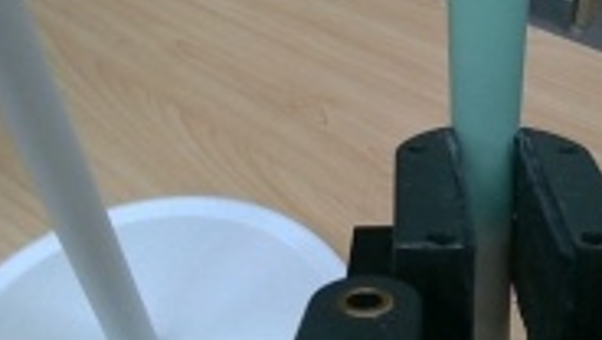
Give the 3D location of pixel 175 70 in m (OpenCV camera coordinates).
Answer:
(-0.087, -0.071, 0.525)

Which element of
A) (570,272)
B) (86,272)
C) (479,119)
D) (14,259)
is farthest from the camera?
(14,259)

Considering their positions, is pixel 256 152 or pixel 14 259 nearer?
pixel 14 259

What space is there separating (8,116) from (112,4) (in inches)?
15.24

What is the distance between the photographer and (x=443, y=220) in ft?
0.260

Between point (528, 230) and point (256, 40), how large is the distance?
473mm

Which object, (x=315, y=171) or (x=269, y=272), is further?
(x=315, y=171)

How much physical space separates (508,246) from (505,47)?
3.7 centimetres

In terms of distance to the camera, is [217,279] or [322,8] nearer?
[217,279]

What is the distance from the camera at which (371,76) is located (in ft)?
1.643

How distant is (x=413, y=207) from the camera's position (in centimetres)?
8.3

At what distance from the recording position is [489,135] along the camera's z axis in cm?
9.5

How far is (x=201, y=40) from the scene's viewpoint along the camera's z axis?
0.551 meters

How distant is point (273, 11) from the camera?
57.3 cm

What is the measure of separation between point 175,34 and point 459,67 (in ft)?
1.605

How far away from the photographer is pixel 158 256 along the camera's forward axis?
1.277ft

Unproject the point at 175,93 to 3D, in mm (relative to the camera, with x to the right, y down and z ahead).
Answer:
(-84, -53, 506)

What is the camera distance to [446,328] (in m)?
0.078

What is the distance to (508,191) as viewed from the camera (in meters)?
0.103

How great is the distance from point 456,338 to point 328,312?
1.8 cm

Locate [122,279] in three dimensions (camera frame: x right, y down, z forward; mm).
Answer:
(-68, 43, 295)

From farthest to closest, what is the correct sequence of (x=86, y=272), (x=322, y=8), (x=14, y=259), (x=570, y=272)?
(x=322, y=8) > (x=14, y=259) > (x=86, y=272) > (x=570, y=272)

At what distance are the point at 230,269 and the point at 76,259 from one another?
0.362 ft
